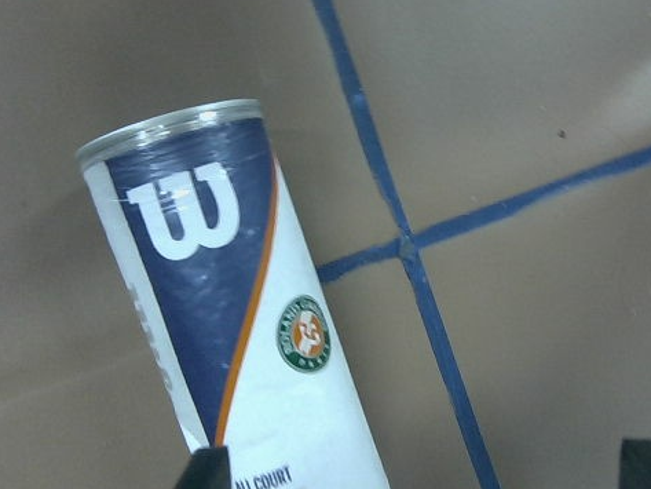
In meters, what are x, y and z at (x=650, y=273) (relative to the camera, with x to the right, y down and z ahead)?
(0.195, 0.018, 0.368)

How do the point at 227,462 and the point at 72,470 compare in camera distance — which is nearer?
the point at 227,462

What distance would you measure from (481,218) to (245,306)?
0.155m

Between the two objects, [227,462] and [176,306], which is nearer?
[227,462]

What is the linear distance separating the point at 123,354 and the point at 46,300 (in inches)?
1.69

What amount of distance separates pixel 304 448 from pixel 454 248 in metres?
0.141

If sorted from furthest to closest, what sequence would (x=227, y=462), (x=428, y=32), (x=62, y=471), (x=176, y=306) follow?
(x=428, y=32), (x=62, y=471), (x=176, y=306), (x=227, y=462)

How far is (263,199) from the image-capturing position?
25.9cm

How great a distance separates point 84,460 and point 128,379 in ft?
0.136

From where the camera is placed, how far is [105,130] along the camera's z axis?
313 millimetres

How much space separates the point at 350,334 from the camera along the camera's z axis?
33.5 cm

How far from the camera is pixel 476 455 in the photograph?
0.348 m

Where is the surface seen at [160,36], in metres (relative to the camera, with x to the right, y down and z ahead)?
(-0.081, -0.102, 0.318)

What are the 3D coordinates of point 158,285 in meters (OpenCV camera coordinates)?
(-0.064, 0.016, 0.252)

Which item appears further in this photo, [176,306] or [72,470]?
[72,470]

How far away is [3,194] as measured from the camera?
0.305 metres

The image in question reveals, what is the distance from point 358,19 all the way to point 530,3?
0.341ft

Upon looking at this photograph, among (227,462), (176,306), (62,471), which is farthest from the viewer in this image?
(62,471)

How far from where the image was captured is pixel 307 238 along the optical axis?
0.331 m

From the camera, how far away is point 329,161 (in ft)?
1.092

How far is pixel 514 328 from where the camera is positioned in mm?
352

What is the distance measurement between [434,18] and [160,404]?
0.246 m

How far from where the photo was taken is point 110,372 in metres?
0.313
